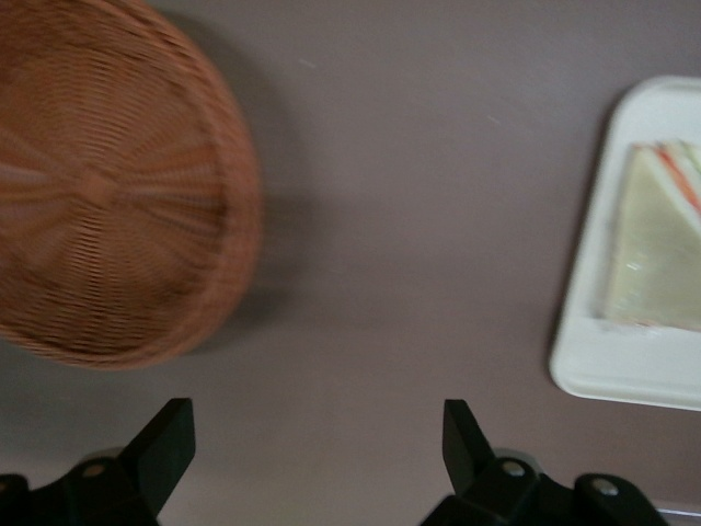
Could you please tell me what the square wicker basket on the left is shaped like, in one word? Round
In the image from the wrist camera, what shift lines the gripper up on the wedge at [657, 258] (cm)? Right by 26.1 centimeters, up by 3.0 centimeters
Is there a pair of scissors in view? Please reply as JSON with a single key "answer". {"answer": "no"}
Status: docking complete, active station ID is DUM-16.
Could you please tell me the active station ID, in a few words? The ID is DUM-16.
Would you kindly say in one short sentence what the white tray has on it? A wrapped sandwich is on the white tray.
